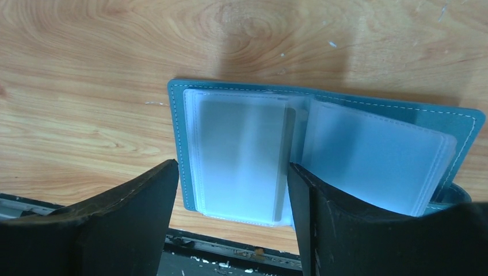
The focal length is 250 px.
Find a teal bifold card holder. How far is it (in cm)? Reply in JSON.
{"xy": [383, 148], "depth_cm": 11.1}
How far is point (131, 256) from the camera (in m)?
0.089
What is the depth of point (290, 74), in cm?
13.3
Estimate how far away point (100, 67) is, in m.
0.156
